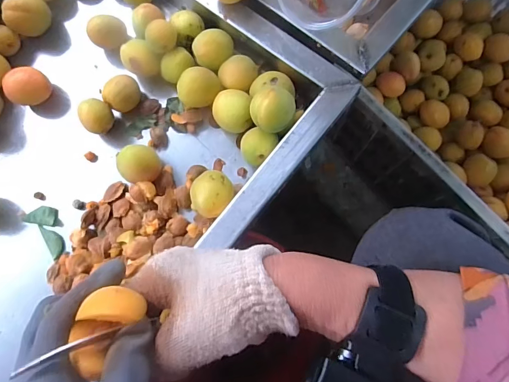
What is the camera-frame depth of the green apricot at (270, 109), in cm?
34.6
